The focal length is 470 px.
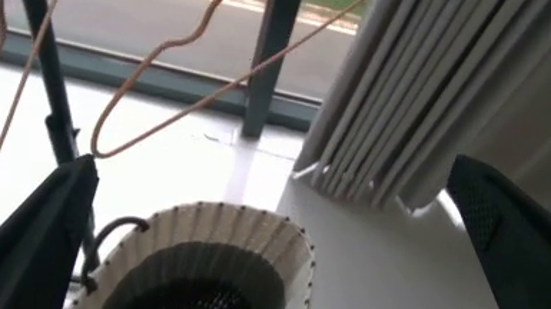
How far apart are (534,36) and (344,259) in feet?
2.309

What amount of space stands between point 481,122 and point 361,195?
40.9cm

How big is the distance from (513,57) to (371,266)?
25.13 inches

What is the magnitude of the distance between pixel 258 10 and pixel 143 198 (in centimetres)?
61.6

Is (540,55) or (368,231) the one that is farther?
(368,231)

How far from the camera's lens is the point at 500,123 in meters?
1.166

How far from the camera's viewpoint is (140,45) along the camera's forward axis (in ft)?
4.738

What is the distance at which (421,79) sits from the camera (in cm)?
106.0

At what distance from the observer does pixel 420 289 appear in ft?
4.312

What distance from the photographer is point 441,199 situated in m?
1.501

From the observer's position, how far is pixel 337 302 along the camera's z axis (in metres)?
1.237

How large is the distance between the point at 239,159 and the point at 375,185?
412mm

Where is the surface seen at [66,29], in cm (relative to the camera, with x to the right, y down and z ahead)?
(-65.2, -39.1, 141.9)

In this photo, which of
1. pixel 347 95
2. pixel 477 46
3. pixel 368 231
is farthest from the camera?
pixel 368 231

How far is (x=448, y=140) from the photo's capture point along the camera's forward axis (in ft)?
3.987

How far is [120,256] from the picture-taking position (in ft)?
2.437

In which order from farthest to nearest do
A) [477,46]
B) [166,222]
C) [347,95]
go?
[347,95] > [477,46] > [166,222]

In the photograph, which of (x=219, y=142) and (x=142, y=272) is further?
(x=219, y=142)

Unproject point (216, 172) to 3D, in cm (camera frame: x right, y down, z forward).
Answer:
(-17.8, 5.6, 139.6)

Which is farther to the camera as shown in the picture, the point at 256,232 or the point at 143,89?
the point at 143,89

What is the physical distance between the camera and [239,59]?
1.457 m

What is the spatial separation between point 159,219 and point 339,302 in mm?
653

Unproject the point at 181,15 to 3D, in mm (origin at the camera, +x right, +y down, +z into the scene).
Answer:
(-274, -401, 1344)
